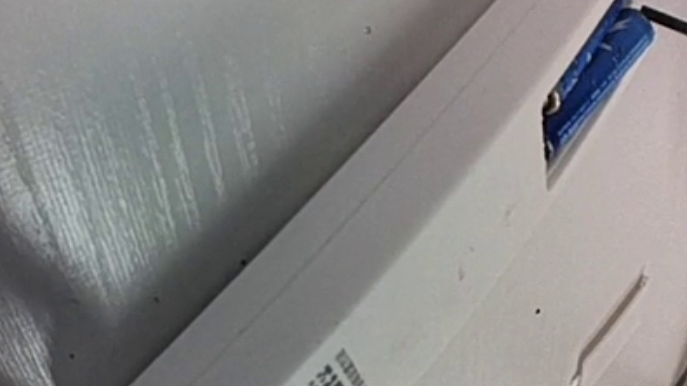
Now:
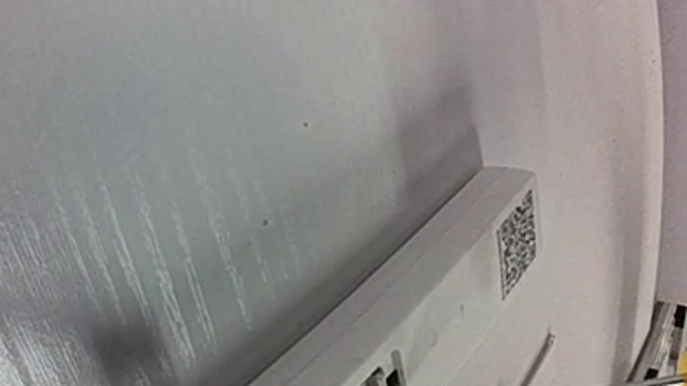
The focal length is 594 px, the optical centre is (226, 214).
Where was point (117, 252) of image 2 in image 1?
[173, 16]
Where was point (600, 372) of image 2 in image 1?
[677, 336]
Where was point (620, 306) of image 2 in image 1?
out of view
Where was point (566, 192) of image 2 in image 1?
[680, 115]
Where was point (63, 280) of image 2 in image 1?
[93, 39]
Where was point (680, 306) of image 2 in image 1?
out of view
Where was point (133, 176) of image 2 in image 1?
out of view
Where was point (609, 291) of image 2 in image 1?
out of view
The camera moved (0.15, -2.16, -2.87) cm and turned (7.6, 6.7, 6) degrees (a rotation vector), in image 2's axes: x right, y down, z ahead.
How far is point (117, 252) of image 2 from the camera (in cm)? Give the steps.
Match in image 1: (173, 16)
Lens distortion: too large to triangulate
Depth by eye ≈ 10.6 cm
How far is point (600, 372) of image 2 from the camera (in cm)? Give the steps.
Match in image 1: (677, 336)
Lens distortion: too large to triangulate
Depth by eye ≈ 37.0 cm
